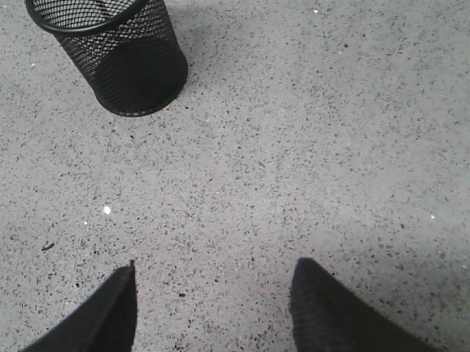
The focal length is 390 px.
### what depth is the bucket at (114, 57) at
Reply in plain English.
Somewhere near 26cm.

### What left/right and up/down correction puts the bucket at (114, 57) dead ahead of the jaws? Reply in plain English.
Slide 6cm to the left and 6cm up.

